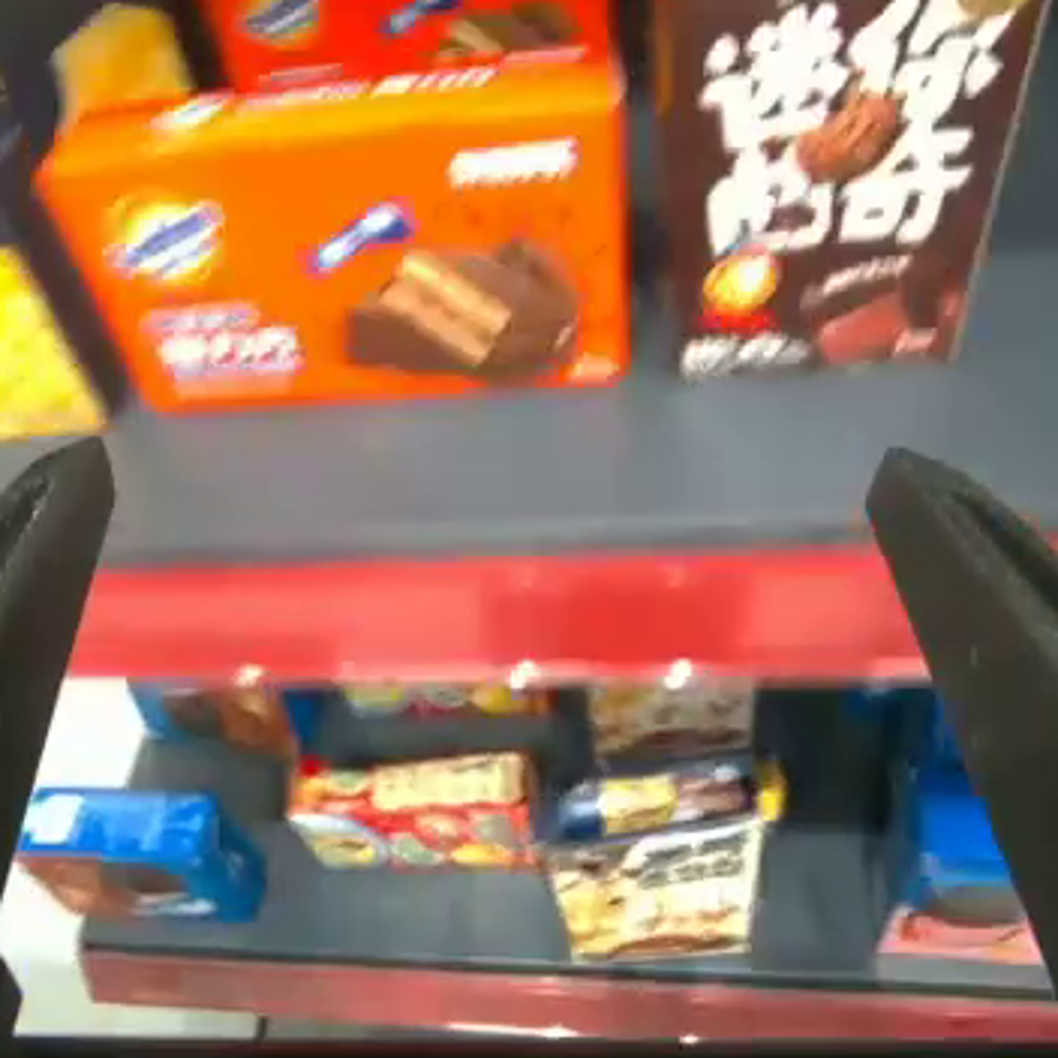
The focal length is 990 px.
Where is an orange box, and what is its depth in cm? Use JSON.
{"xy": [344, 238], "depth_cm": 32.2}
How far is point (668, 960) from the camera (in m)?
0.639
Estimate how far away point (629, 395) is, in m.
0.349
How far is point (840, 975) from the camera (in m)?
0.626
